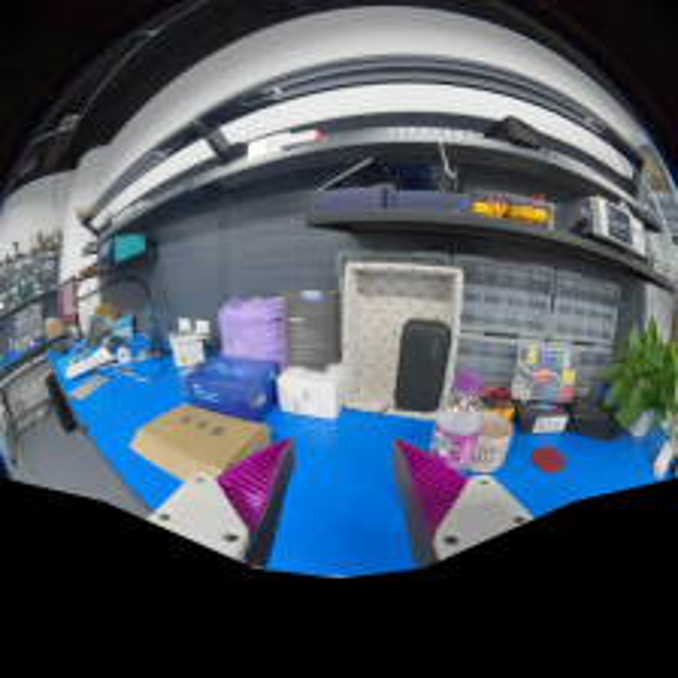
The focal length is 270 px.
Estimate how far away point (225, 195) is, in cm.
88.6
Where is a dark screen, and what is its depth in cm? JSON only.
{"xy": [422, 364], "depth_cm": 55.8}
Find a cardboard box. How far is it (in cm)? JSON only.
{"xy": [198, 437], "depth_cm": 40.5}
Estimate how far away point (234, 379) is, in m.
0.560
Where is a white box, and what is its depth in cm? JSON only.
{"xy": [307, 391], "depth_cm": 60.2}
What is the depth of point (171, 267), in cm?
109.3
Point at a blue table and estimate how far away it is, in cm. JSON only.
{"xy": [340, 455], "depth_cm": 48.0}
